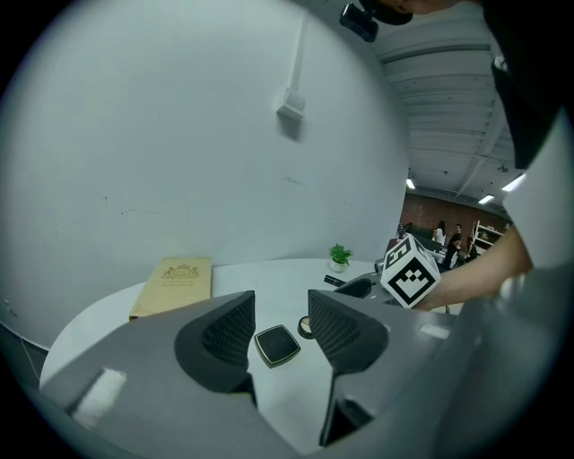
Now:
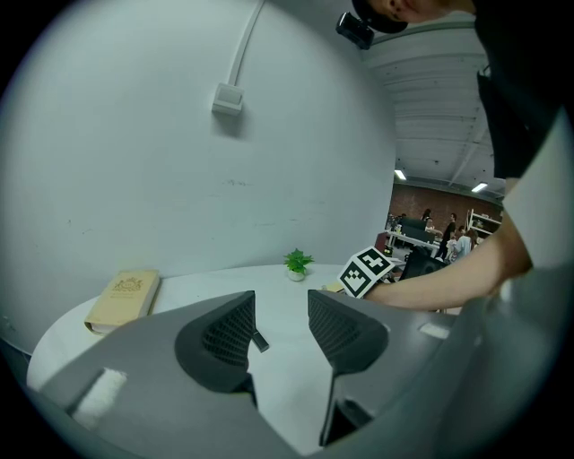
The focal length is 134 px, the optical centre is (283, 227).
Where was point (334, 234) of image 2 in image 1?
[357, 235]
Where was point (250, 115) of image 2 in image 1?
[308, 120]
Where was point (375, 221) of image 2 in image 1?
[388, 227]
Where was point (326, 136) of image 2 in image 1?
[358, 147]
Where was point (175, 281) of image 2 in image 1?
[226, 270]
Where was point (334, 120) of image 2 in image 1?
[365, 132]
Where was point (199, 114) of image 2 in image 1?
[266, 113]
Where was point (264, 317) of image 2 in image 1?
hidden
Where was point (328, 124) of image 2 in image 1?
[360, 136]
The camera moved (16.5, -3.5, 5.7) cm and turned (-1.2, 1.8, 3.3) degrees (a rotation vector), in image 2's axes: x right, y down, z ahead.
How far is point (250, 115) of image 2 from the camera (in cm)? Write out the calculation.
Match in image 1: (308, 120)
Lens distortion: too large to triangulate
Estimated depth ≈ 38.1 cm
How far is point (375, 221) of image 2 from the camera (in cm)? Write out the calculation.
Match in image 1: (388, 227)
Lens distortion: too large to triangulate
Estimated depth ≈ 129.0 cm
